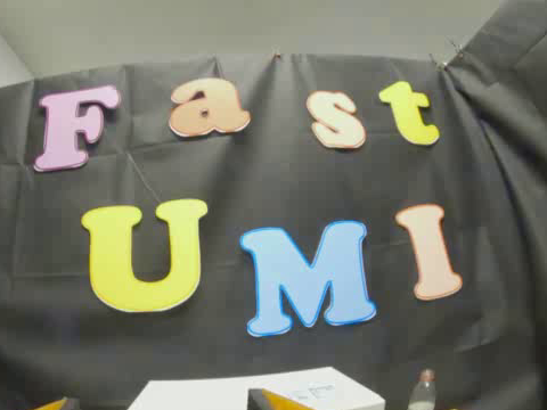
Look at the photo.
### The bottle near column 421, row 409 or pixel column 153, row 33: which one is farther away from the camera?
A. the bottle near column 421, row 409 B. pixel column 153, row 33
B.

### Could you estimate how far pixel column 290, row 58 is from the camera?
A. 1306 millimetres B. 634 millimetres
A.

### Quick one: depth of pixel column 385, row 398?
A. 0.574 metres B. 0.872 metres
B.

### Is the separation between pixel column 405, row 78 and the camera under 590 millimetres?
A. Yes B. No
B.

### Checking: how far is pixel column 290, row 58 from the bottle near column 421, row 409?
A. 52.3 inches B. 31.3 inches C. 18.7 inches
A.

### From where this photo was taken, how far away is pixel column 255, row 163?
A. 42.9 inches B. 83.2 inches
A.

